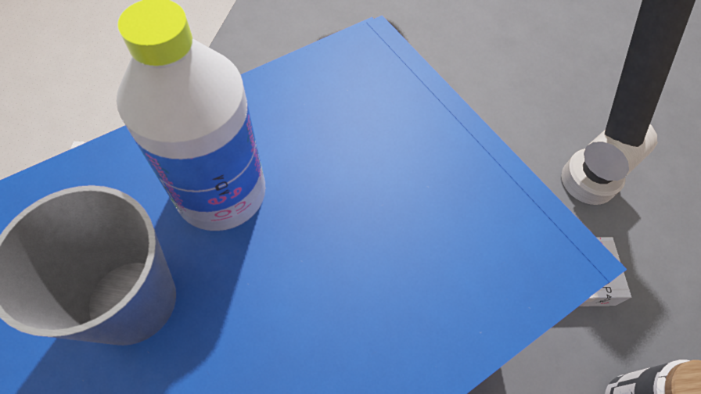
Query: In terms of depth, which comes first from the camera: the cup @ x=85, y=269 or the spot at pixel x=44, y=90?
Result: The cup @ x=85, y=269
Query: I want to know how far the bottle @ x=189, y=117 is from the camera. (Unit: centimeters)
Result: About 23.8 centimeters
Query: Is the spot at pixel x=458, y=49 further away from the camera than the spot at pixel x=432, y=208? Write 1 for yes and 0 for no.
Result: 1
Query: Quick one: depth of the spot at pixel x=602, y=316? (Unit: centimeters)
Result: About 62.0 centimeters
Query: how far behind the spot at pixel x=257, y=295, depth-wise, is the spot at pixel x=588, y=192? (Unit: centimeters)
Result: About 35.8 centimeters
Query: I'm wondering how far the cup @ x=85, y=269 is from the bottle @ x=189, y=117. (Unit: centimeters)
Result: About 13.5 centimeters
